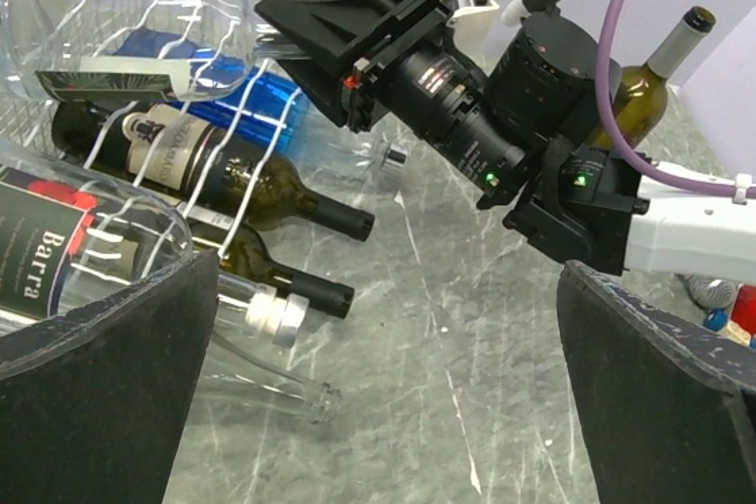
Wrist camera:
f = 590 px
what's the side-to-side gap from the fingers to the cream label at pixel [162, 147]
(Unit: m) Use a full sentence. The side-to-side move that centers the gripper on the cream label at pixel [162, 147] is 0.212 metres left.
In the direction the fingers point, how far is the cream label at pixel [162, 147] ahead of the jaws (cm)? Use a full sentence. Along the tool axis, the cream label at pixel [162, 147] sits beyond the tool tip by 27.1 centimetres.
